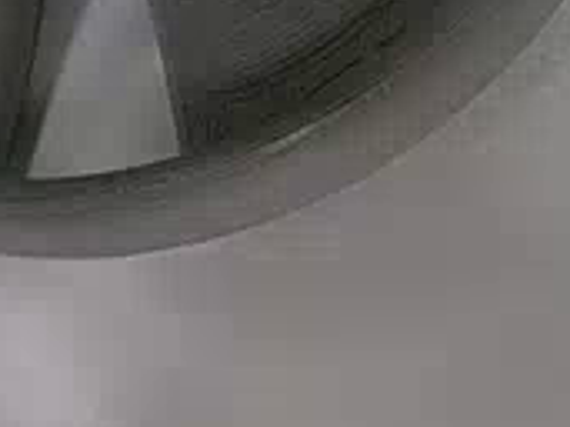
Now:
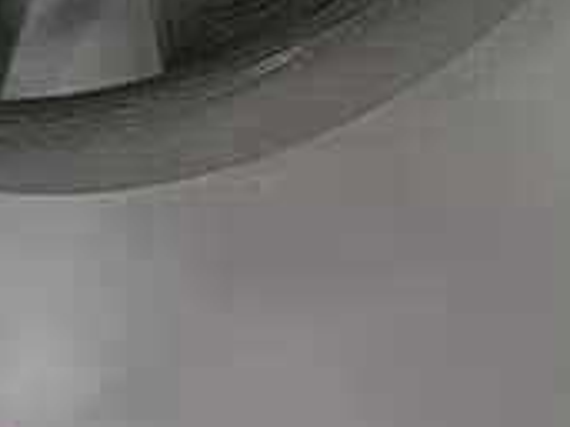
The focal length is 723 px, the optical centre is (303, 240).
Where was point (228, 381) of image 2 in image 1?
[227, 407]
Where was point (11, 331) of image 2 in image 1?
[32, 371]
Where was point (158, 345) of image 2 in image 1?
[164, 377]
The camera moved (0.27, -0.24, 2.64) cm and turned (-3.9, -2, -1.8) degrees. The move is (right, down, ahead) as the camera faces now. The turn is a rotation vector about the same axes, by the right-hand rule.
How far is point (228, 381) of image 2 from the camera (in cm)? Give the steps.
Match in image 1: (227, 407)
Lens distortion: small
Corrected for the turn = (227, 407) rotated by (3.9, 2, 1.8) degrees = (249, 353)
Parallax in y = 353 - 381 = -28 px
Pixels from centre = 353 - 240 = 113 px
Depth = (focal length * move down - pixels from centre * move ahead) / parallax = (723 * (-0.24) - 113 * 2.64) / (-28) = (-173.52 - 298.32) / (-28) = -471.84 / (-28) = 16.9 cm
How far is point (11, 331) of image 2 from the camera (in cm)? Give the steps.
Match in image 1: (32, 371)
Lens distortion: small
Corrected for the turn = (32, 371) rotated by (3.9, 2, 1.8) degrees = (60, 311)
Parallax in x = 60 - 11 = 49 px
Pixels from centre = 60 - 303 = -243 px
Depth = (focal length * move right - pixels from centre * move ahead) / parallax = (723 * 0.27 - (-243) * 2.64) / 49 = (195.21 - (-641.52)) / 49 = 836.73 / 49 = 17.1 cm
